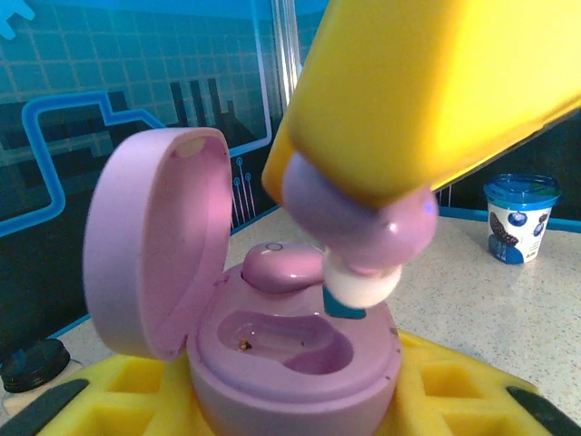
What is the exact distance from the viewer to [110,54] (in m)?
0.513

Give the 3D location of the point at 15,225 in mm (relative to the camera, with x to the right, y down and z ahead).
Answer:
(-349, 11, 445)

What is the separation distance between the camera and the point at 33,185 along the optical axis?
454 mm

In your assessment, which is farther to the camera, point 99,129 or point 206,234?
point 99,129

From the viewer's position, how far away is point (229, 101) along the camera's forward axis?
714mm

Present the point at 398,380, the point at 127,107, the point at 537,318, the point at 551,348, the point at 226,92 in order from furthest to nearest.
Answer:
the point at 226,92, the point at 127,107, the point at 537,318, the point at 551,348, the point at 398,380

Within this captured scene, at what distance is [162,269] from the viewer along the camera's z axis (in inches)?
2.58

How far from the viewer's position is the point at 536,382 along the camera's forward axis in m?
0.319

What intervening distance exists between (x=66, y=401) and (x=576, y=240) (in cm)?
68.1

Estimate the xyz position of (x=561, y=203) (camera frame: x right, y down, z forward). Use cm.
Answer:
(48.3, -2.6, 62.3)

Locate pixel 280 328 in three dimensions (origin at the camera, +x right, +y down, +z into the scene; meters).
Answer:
(-0.002, 0.021, 0.066)

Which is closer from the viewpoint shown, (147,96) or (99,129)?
(99,129)

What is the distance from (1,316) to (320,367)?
543mm

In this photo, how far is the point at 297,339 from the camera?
2.55 inches

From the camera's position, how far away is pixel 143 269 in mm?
45

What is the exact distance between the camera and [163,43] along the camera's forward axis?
58.1cm

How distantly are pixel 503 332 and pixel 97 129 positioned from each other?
58.7 cm

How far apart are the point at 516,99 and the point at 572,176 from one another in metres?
0.735

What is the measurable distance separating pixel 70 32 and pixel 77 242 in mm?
288

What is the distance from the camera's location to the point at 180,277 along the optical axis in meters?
0.074

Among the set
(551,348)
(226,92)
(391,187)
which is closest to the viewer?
(391,187)

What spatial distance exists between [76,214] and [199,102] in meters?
0.293
